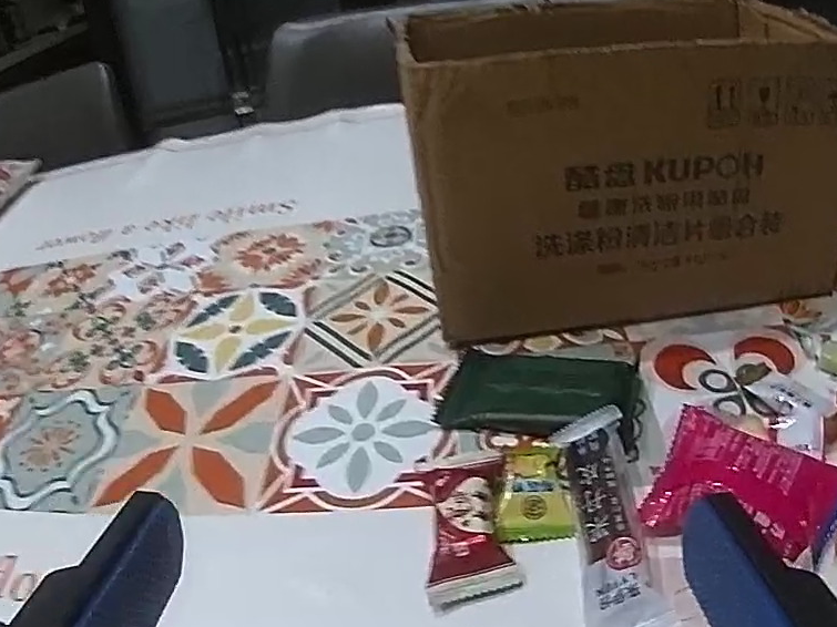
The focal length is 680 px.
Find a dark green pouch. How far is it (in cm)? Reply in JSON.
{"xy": [497, 392], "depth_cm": 31.4}
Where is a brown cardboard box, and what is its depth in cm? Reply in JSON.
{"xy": [614, 162], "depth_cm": 30.2}
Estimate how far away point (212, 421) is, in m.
0.339
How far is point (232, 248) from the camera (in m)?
0.509
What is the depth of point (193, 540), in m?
0.273
